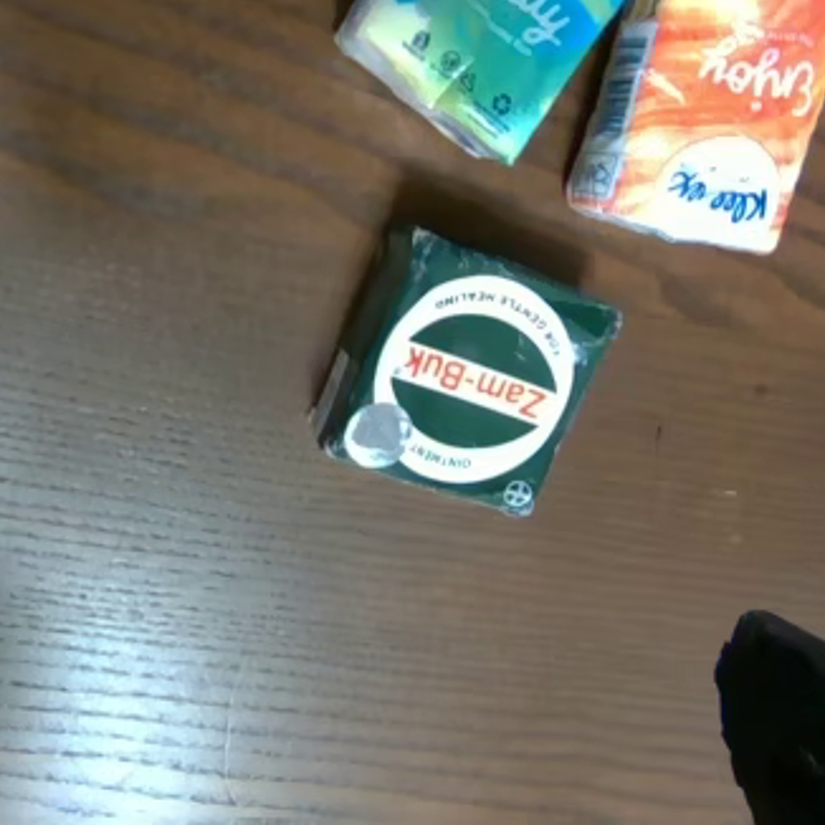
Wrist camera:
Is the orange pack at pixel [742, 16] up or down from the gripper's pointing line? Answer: Up
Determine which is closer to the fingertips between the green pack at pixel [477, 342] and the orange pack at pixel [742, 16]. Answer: The green pack
